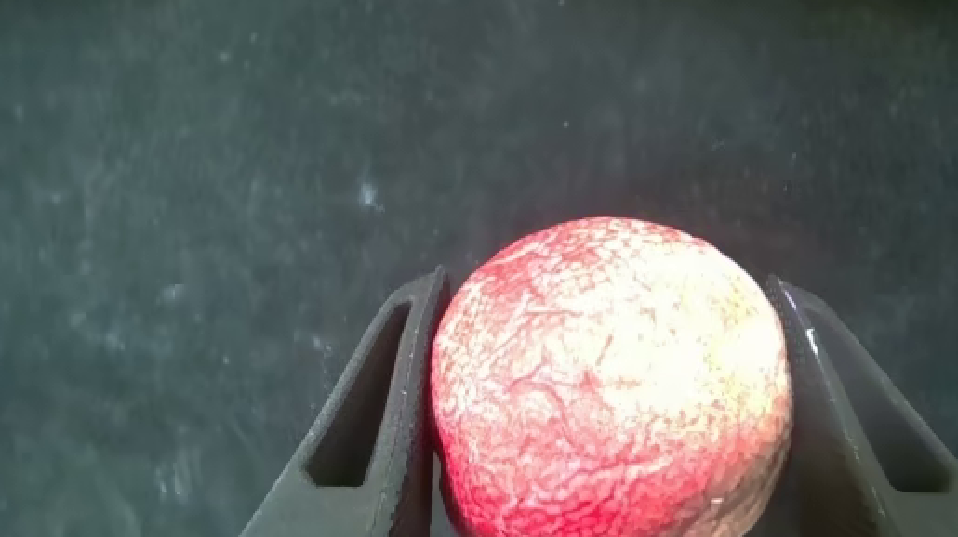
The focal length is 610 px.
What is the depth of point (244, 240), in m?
0.143
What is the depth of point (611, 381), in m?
0.091
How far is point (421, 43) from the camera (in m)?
0.142
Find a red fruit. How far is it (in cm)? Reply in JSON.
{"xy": [609, 376], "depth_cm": 9.1}
